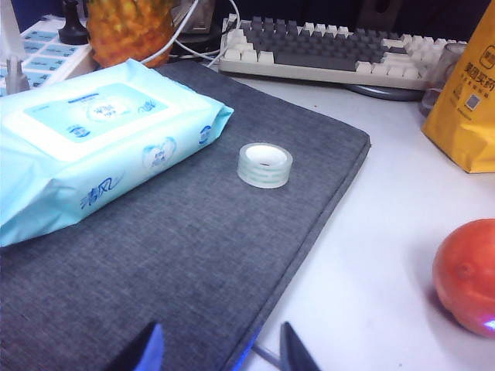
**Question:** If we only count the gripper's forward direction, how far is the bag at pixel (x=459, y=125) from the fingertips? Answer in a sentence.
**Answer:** Ignoring sideways offset, the bag at pixel (x=459, y=125) is ahead of the fingertips along the tool axis by 12.4 in.

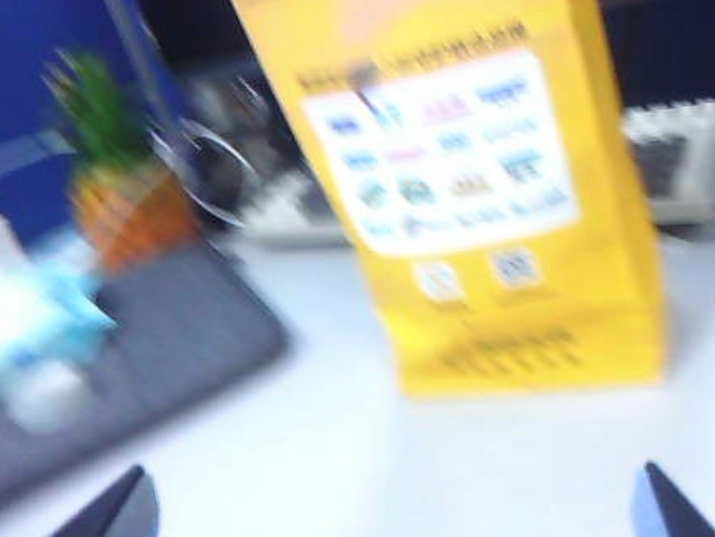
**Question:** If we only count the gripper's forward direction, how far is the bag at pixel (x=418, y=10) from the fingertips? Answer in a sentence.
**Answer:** Ignoring sideways offset, the bag at pixel (x=418, y=10) is ahead of the fingertips along the tool axis by 10.0 in.

